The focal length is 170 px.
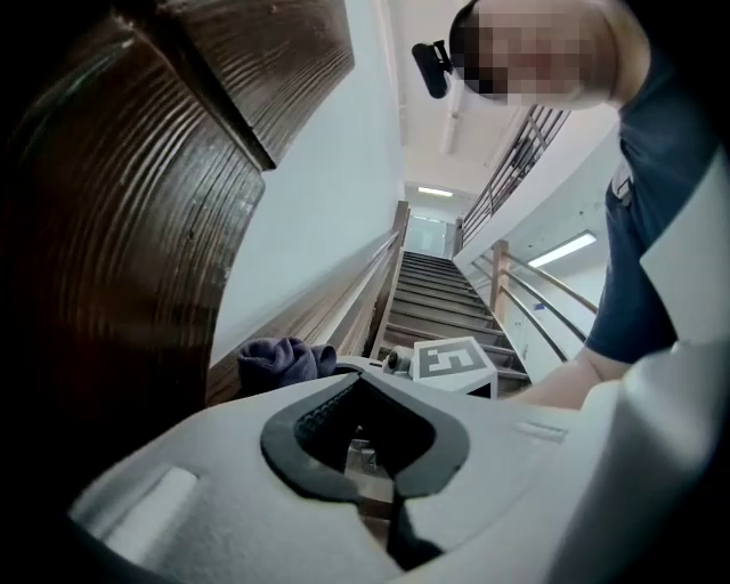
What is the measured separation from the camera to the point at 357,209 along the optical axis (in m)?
0.624

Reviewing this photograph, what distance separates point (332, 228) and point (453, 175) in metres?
5.998

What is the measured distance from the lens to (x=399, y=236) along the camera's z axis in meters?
2.110

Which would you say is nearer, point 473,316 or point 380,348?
point 380,348

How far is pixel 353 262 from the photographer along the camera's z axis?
56.3 cm

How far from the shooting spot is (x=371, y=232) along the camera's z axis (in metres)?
0.949

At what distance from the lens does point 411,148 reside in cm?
451.5

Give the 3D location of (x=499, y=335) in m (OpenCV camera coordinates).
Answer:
(1.321, 0.449, 1.427)

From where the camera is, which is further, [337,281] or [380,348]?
[380,348]

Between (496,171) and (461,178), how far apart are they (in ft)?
9.435

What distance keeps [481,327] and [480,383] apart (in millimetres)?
1803

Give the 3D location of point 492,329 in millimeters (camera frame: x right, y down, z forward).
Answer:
(1395, 425, 1627)

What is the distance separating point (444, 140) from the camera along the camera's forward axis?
3857 millimetres

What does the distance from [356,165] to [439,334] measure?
4.933 ft

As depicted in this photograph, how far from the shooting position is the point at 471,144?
3.583 m

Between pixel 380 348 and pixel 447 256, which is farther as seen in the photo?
pixel 447 256

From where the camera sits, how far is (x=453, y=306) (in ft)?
6.377

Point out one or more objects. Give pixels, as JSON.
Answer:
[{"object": "cloth", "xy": [281, 363]}]
